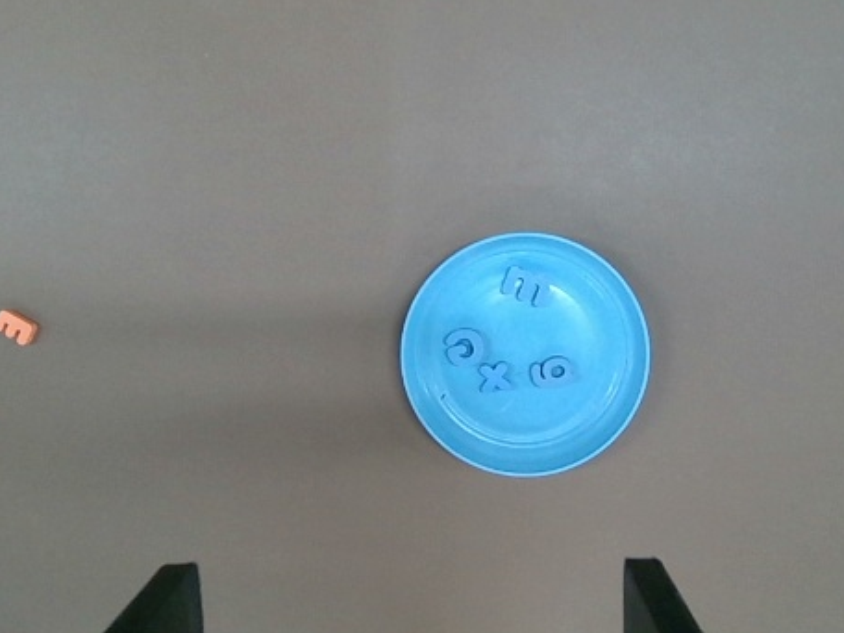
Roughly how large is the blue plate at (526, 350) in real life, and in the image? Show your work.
Actual size ~ 19.6 cm
Edge pixels: (402, 354), (650, 354)
Size in pixels = 650 - 402 = 248 px
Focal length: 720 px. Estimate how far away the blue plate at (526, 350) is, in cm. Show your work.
Depth = focal length * actual size / size in pixels = 720 * 19.6 / 248 = 56.9 cm
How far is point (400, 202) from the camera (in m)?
0.581
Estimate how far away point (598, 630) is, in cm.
61.7
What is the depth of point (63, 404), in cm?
62.1
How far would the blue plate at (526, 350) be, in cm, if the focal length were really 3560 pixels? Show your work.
Depth = focal length * actual size / size in pixels = 3560 * 19.6 / 248 = 281.4 cm
